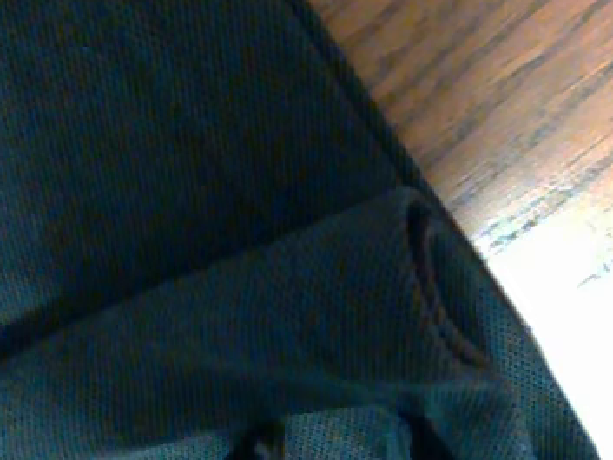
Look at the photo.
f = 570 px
**Give an estimate of the distance between point column 296, row 417 and point column 235, row 56. (in millimeters)**
53 millimetres.

**depth from camera for point column 417, row 275
(in millimeters)**
76 millimetres.

**How far is point column 39, row 32 from me, looking through this camera? (in millimeters)**
74 millimetres.

**From the camera, how far is point column 561, row 129? (in millimeters)**
77 millimetres.

**Depth to point column 296, row 417, please. (in millimeters)**
86 millimetres.

**What depth would a depth sensor at the camera report for point column 160, row 386? (in millimeters)**
84 millimetres.

**Determine the distance from point column 320, row 217 to point column 160, row 386. (in millimeters)**
34 millimetres.

